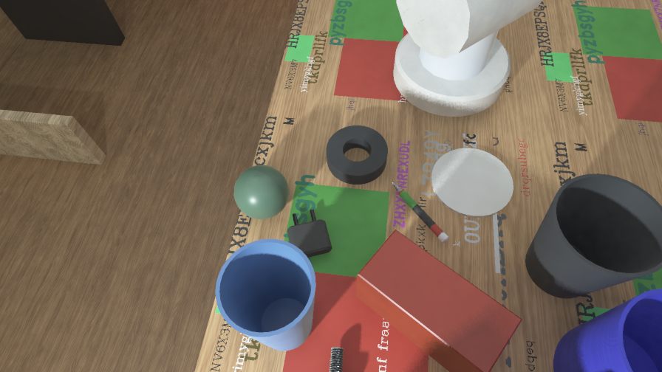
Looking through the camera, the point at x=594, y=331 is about 32.6cm away.
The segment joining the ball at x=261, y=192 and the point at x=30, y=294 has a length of 129.0cm.
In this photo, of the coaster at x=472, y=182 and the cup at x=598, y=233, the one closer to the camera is the cup.
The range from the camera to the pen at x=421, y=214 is 45.2cm.
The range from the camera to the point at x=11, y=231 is 144.3cm.
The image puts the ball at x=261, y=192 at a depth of 42.1cm.
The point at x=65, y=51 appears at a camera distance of 188.9cm.
